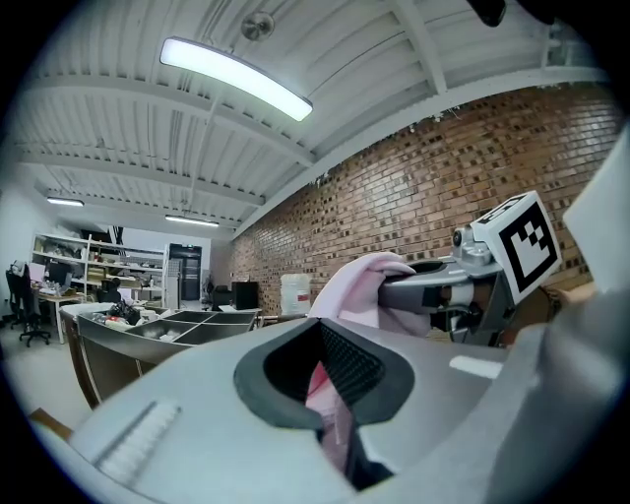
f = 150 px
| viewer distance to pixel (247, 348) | 62 millimetres |
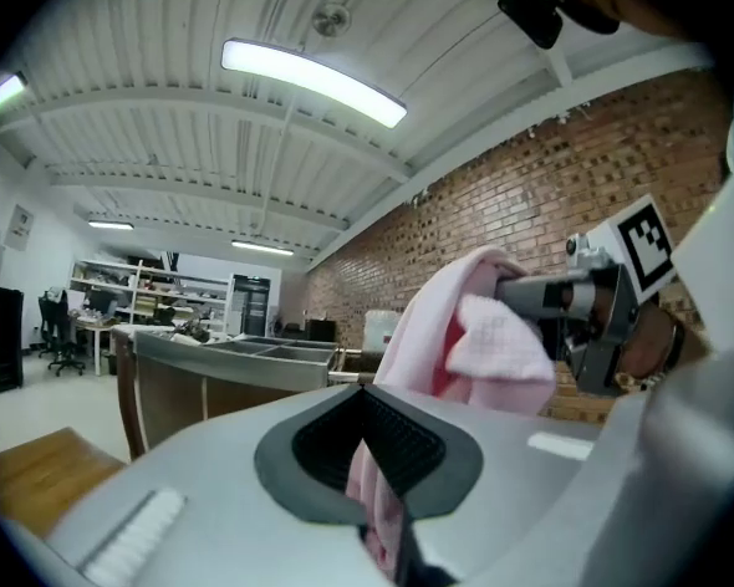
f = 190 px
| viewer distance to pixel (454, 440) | 54 millimetres |
